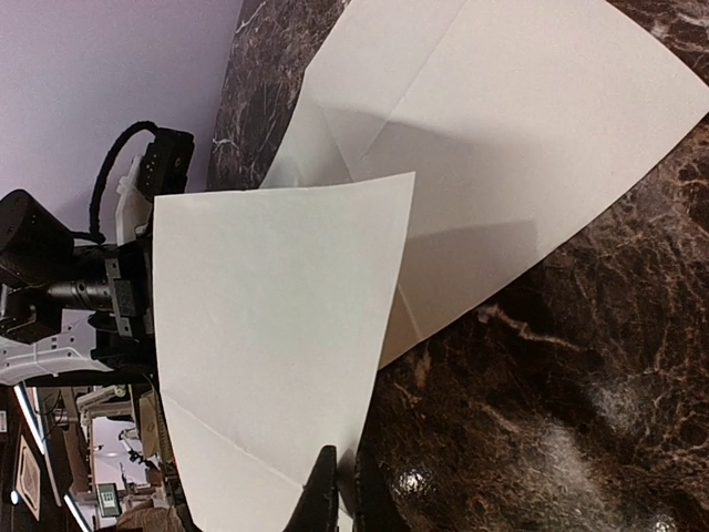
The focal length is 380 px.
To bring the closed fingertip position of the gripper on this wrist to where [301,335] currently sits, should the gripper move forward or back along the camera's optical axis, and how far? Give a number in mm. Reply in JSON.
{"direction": "forward", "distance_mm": 37}

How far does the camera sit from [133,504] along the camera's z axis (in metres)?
2.448

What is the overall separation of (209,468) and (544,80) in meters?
0.219

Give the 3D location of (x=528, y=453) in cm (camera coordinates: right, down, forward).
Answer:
(6.0, 6.0, 10.2)

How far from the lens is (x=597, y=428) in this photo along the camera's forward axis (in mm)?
84

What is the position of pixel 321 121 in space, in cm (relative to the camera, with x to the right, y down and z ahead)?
(-1.4, -8.9, 22.1)

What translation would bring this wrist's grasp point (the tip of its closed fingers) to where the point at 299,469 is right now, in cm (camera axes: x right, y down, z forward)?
(-1.7, 2.4, 3.5)

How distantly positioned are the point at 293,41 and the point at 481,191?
0.229 meters

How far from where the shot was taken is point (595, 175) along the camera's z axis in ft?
0.283

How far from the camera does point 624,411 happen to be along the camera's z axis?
0.077 metres

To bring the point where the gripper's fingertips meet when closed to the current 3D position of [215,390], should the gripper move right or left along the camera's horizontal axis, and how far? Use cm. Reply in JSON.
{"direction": "left", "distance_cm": 6.0}

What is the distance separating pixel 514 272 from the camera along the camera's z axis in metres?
0.112

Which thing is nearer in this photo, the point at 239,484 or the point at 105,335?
the point at 239,484

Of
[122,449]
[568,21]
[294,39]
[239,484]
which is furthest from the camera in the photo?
[122,449]

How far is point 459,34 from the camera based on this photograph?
0.411 ft

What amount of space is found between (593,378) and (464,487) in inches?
2.73

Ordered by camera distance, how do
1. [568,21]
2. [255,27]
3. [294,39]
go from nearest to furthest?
1. [568,21]
2. [294,39]
3. [255,27]

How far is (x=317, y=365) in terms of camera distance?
4.89 inches

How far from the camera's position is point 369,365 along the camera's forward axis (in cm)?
10.9

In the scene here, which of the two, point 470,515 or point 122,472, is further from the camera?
point 122,472

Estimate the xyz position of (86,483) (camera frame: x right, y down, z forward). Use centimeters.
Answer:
(-245.2, 206.5, 263.3)

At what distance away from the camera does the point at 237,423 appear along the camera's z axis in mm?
152

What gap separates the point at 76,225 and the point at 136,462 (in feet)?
11.022

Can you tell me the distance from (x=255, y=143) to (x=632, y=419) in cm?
34.3

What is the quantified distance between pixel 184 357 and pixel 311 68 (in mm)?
200

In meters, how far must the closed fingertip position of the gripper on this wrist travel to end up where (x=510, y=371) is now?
0.059
